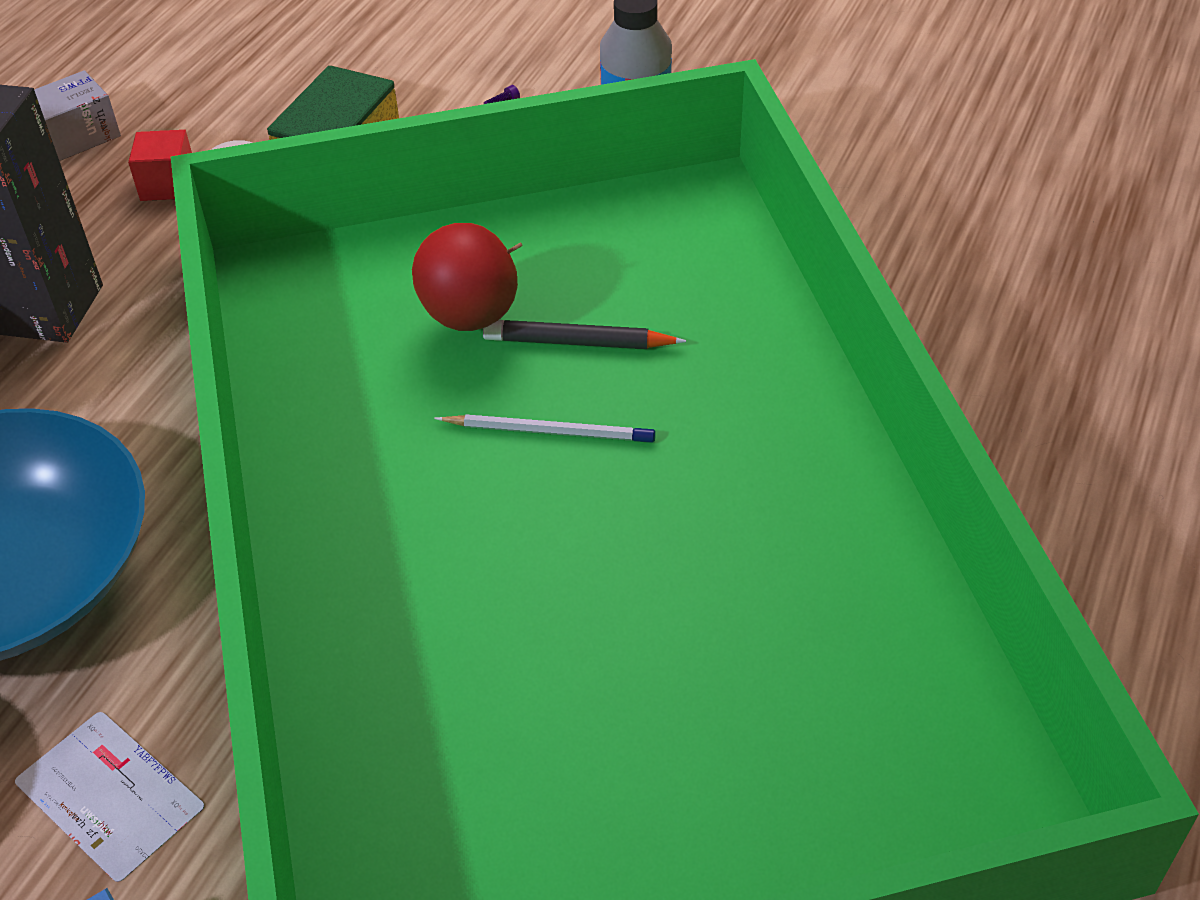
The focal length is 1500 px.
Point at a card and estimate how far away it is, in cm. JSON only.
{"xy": [109, 795], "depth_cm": 74.4}
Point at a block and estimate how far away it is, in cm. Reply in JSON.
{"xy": [156, 162], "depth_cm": 104.1}
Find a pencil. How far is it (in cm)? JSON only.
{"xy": [552, 427], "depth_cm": 89.4}
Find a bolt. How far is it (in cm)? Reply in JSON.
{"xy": [505, 95], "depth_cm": 112.8}
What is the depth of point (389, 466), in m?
0.886
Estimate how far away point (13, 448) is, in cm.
87.2
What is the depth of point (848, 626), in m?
0.801
